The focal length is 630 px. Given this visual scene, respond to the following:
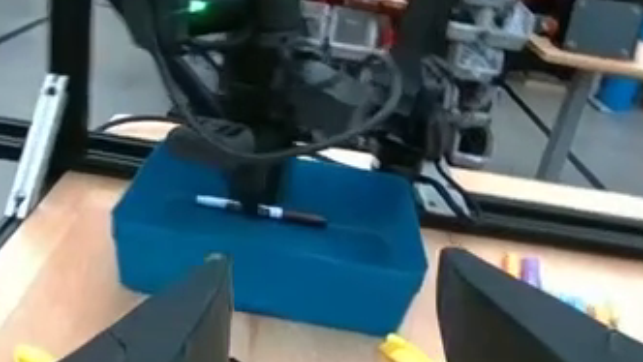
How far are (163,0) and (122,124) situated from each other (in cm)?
40.7

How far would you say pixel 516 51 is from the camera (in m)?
2.220

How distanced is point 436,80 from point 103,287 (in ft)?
1.246

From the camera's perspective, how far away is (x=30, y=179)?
575 mm

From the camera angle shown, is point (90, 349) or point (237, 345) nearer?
point (90, 349)

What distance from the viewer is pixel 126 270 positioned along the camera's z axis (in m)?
0.487

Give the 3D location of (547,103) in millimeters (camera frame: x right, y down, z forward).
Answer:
(1368, -478, 3944)

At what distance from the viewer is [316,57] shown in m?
0.470

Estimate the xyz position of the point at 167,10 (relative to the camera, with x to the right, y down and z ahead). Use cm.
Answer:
(-9.7, -10.7, 38.2)

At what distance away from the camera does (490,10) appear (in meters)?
2.109

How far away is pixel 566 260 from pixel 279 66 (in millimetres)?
402

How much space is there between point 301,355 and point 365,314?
6.1cm

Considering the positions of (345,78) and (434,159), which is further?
(434,159)

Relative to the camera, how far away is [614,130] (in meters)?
3.819

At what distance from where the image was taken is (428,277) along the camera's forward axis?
60.4cm

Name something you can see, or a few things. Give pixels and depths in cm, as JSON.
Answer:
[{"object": "marker", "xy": [262, 211], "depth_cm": 62.9}]

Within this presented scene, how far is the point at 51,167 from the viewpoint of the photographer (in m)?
0.629

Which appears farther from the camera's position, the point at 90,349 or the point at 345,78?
the point at 345,78
